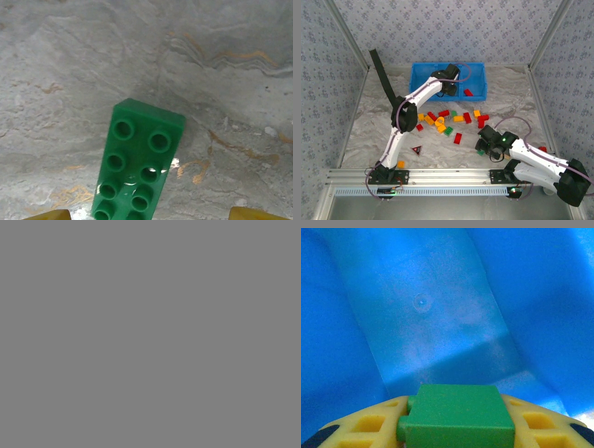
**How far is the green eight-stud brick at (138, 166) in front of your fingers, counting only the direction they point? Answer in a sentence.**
That'd be 0.018 m.

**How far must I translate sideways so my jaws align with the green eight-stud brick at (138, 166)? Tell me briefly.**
About 0.005 m to the left.

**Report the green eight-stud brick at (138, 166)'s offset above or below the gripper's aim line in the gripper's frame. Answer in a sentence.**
That's 0.015 m up, gripper frame.

